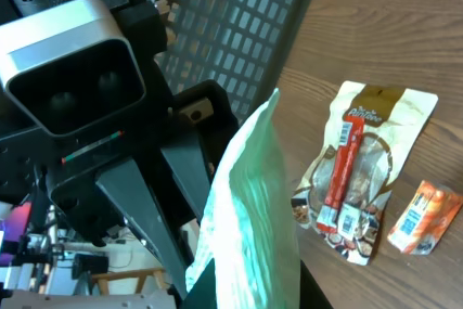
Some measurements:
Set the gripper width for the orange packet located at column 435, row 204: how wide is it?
Just about 77 mm.
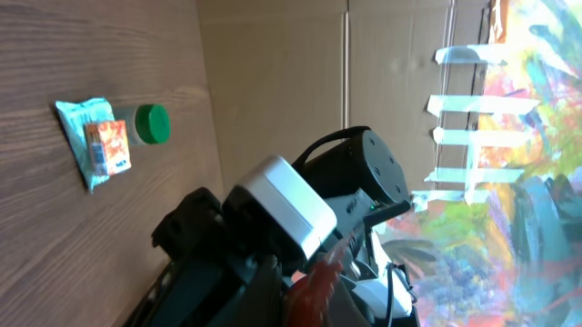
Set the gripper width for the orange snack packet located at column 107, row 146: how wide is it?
Just about 52 mm.
